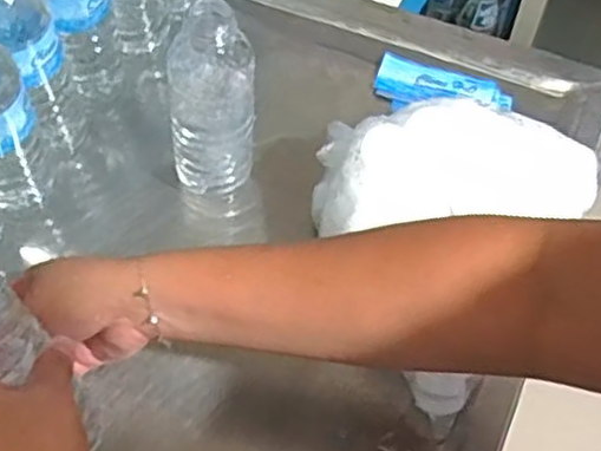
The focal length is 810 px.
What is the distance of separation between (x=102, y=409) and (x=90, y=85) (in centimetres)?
26.7

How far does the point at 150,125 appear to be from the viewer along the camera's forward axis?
0.70 m

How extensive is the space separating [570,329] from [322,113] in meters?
0.34

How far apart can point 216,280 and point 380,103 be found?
0.29 metres

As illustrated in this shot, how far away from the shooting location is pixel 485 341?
1.326ft

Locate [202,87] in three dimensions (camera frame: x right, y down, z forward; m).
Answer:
(-0.064, -0.090, 0.530)

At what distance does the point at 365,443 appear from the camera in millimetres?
532

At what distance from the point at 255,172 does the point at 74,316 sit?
224mm

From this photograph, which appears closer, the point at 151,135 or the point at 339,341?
the point at 339,341

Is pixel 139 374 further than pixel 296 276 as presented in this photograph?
Yes

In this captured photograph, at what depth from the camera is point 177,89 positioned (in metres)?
0.55

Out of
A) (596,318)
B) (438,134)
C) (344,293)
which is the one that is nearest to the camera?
(596,318)

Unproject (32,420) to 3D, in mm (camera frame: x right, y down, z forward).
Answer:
(-117, 86, 349)

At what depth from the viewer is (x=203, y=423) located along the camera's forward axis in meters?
0.53

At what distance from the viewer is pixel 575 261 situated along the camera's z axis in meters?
0.39

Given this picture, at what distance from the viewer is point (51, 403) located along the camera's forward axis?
359mm

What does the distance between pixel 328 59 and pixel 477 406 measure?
0.33 m

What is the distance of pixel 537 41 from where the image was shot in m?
2.02

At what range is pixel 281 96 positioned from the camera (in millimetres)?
679

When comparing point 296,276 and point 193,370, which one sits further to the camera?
point 193,370

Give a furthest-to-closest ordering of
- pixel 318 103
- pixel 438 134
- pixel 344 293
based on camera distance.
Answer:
pixel 318 103, pixel 438 134, pixel 344 293

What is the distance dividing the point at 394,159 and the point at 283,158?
0.14m

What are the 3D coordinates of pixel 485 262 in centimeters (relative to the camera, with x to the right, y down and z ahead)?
(9.0, 1.8, 40.0)
